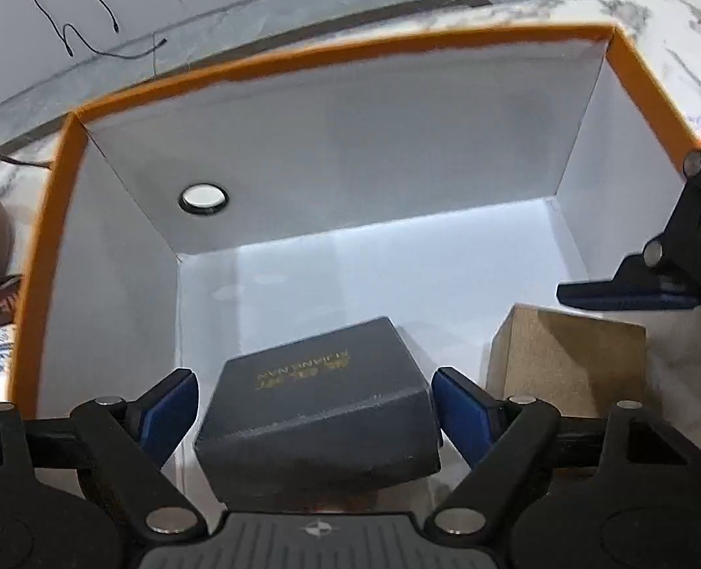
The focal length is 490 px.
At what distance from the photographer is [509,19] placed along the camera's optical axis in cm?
32.9

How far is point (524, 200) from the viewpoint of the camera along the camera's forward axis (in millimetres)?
249

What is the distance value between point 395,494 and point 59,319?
145 mm

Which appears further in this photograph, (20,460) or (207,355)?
(207,355)

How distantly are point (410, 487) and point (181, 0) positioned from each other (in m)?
1.190

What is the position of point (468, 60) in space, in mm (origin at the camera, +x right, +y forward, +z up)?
(44, 161, 80)

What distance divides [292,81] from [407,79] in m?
0.042

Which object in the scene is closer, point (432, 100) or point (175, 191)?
point (432, 100)

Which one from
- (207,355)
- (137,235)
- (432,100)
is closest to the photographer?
(432,100)

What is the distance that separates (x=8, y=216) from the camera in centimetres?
27.6

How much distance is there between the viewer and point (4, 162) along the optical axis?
320mm

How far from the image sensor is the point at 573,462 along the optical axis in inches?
3.53

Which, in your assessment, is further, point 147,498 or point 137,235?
point 137,235

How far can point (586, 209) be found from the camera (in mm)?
214

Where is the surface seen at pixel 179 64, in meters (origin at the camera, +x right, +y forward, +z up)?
(-0.379, 0.974, 0.491)

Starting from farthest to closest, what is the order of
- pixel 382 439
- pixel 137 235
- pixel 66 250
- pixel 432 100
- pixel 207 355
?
pixel 207 355 > pixel 137 235 > pixel 432 100 > pixel 66 250 > pixel 382 439

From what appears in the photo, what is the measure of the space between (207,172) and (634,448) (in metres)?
0.183

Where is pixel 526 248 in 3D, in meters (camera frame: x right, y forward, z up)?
(0.089, 0.238, 0.018)

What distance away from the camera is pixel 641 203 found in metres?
0.165

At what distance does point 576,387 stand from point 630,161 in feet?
0.290

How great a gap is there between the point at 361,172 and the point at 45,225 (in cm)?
13.2

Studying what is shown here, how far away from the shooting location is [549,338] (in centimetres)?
17.3

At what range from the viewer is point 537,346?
0.173m
